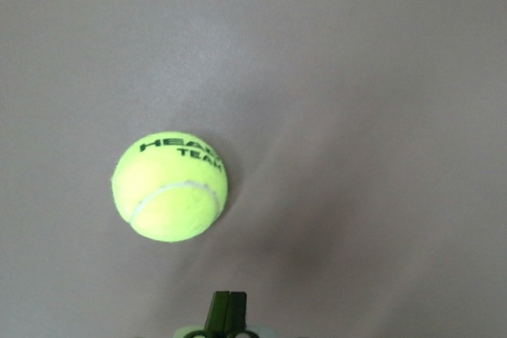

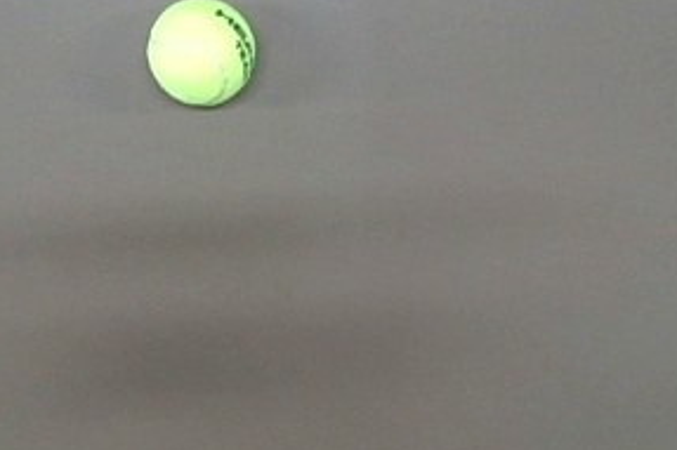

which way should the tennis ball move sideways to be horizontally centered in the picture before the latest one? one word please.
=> Right.
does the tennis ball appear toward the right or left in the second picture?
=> Left.
